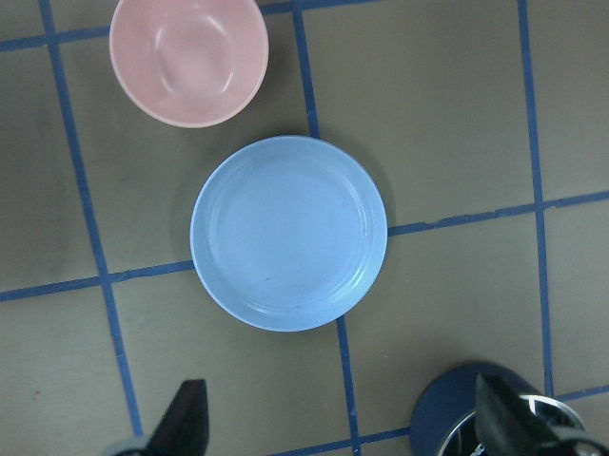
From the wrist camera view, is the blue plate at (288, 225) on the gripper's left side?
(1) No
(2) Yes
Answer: 2
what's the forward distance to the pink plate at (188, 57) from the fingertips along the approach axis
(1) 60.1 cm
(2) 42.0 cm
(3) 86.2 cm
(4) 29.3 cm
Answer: 4
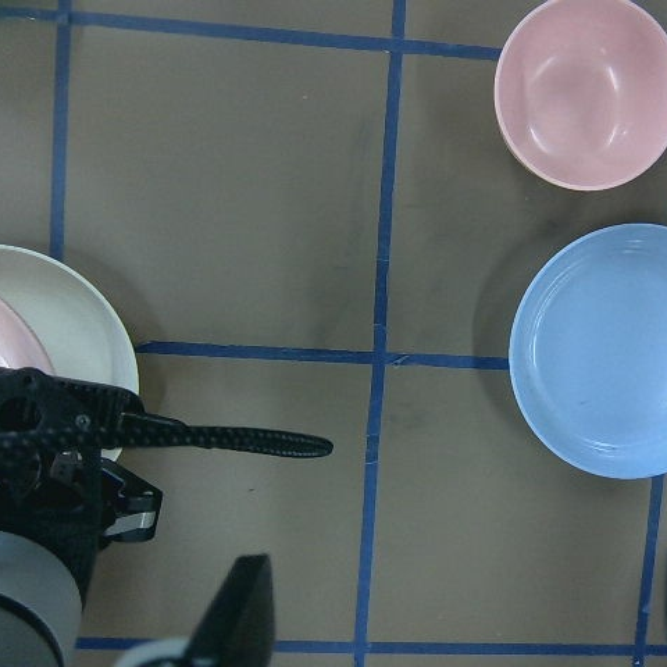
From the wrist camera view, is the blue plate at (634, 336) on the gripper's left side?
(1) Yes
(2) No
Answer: 2
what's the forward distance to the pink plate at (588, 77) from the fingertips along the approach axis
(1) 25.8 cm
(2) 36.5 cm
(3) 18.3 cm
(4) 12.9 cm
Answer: 2
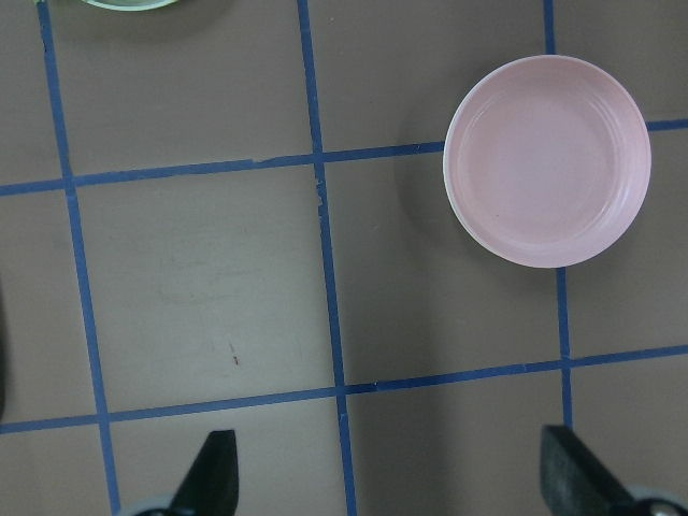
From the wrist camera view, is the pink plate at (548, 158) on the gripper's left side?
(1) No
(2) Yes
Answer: 1
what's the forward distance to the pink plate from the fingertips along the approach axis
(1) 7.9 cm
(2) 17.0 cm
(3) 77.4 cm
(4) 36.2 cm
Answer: 4
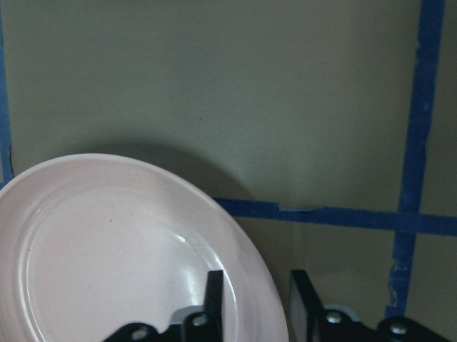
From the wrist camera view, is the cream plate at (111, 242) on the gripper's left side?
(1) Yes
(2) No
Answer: 1
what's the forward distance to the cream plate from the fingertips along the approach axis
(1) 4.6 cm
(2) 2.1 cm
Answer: 1
